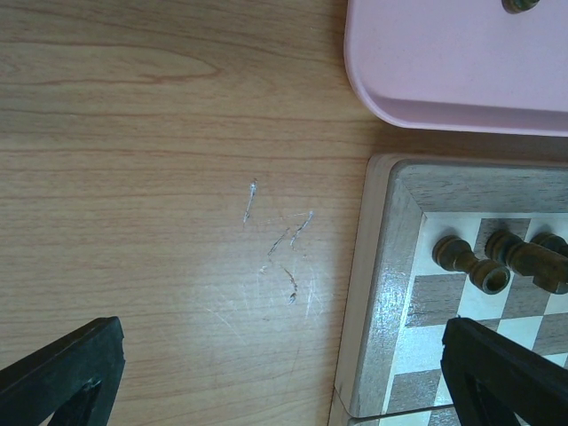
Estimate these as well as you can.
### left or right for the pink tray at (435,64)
right

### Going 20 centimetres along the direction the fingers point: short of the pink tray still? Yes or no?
no

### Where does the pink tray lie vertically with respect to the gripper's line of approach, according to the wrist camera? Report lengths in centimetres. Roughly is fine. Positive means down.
-7

